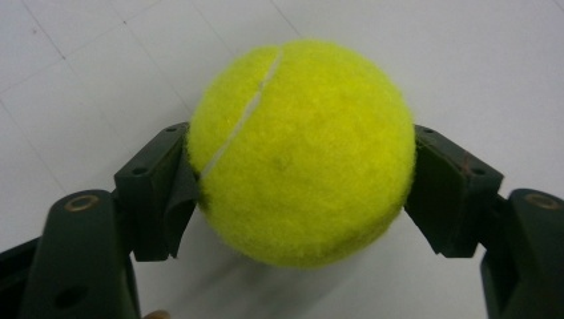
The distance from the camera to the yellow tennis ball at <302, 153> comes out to 57 mm.
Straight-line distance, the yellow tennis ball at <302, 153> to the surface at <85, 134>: 109 mm.
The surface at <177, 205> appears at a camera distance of 72 mm.
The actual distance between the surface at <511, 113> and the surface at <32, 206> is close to 217 mm.
